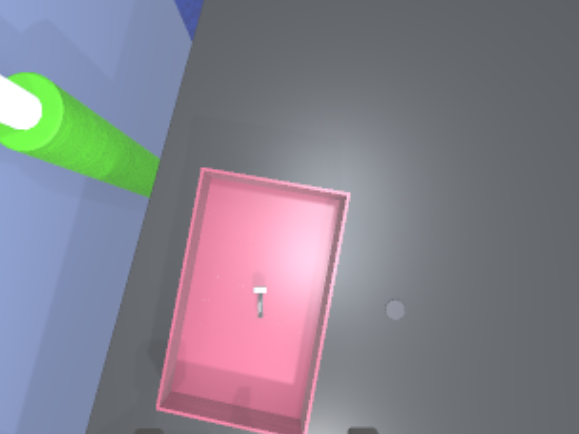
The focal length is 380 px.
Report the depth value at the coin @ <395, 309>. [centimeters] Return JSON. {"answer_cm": 41.8}
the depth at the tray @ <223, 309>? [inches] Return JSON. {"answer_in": 16.2}
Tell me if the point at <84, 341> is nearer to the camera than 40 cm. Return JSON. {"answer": false}
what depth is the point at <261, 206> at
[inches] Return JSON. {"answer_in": 16.5}
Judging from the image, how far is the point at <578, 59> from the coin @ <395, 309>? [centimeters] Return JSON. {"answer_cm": 32.8}
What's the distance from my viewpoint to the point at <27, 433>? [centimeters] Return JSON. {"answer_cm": 67.6}
